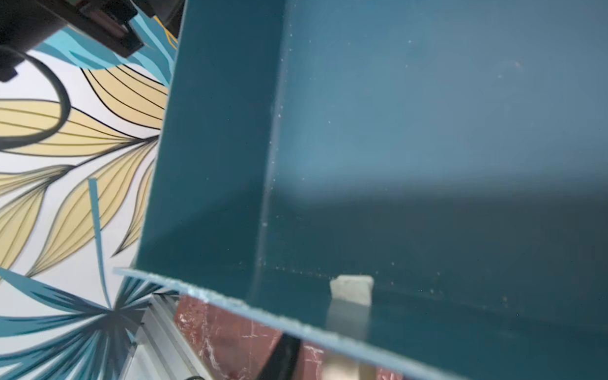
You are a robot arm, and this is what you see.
What is the Euclidean distance between the point at column 103, row 154 and the point at column 408, row 136? Give it in mm.
Answer:
504 millimeters
Pick the nearer of the point at column 415, row 143 and the point at column 103, row 154.
Answer:
The point at column 415, row 143
I want to know how far the point at column 456, row 102 is from the point at column 415, row 143. Give it in mm.
Answer:
20 millimeters
Depth order question: does the point at column 32, row 303 come after the point at column 408, row 136 going away from the camera?
Answer:
Yep
